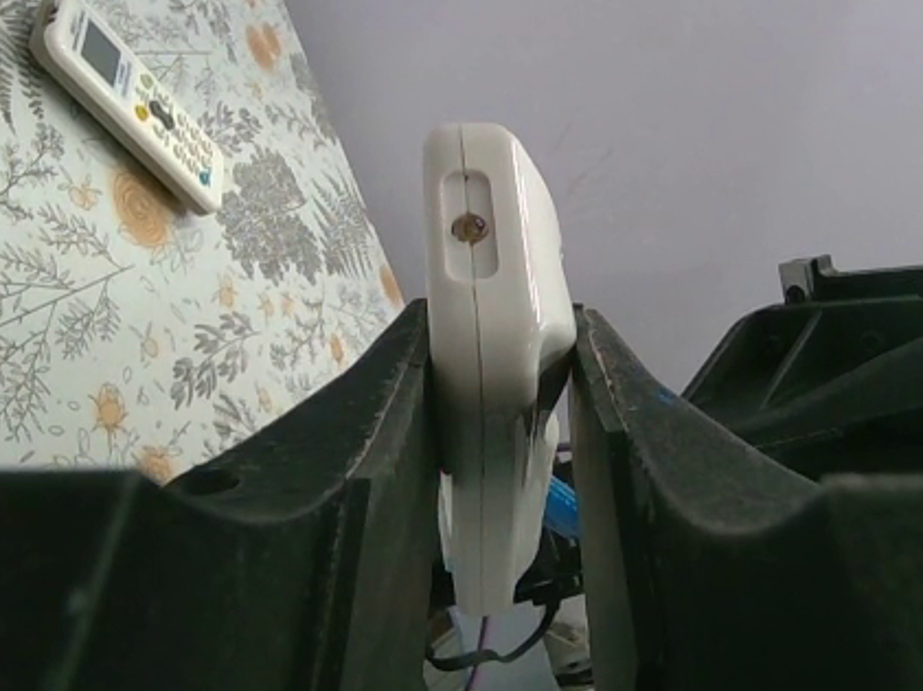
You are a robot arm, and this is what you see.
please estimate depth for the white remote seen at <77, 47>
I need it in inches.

15.5

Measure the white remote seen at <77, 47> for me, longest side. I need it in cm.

13.2

